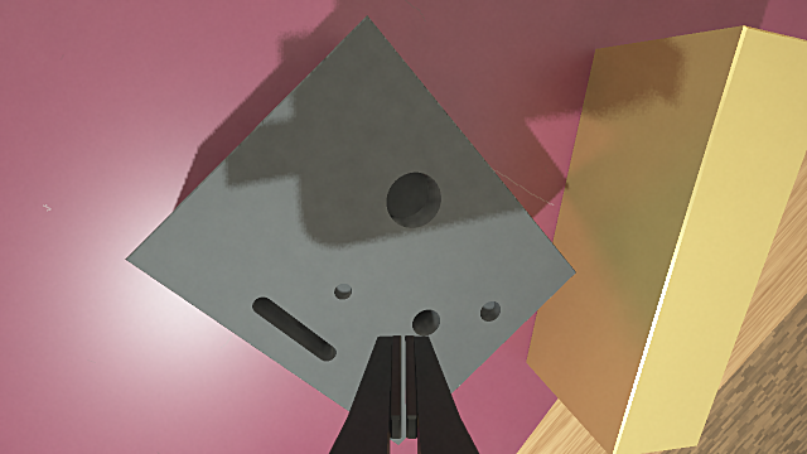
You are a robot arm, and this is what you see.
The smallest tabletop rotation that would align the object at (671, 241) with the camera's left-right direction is 83 degrees.
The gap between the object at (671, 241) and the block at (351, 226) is 0.026 m.
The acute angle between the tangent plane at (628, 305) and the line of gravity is 0 degrees.
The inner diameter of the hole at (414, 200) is 0.020 m.
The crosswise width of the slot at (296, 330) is 0.007 m.
